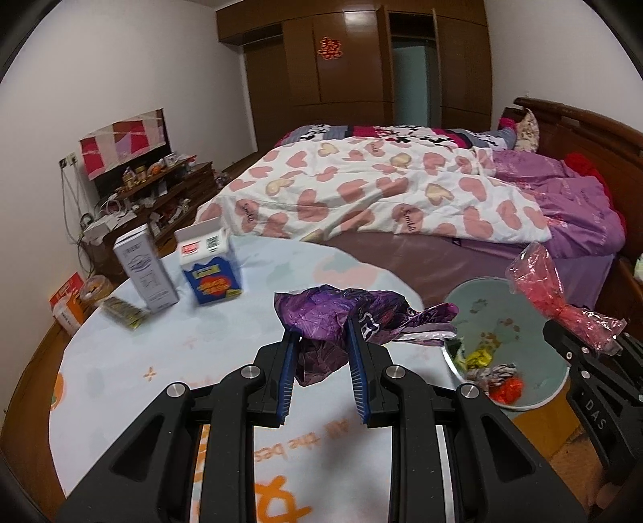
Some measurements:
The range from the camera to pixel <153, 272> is 30.7 cm.
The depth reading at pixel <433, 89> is 253.3 cm.
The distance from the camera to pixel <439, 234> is 70.6 cm.
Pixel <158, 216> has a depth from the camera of 171.7 cm.
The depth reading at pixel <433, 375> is 21.5 cm.
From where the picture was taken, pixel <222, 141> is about 300.7 cm away.
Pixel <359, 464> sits 15.8 cm from the camera.
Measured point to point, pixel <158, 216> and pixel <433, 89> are 360.5 cm apart.
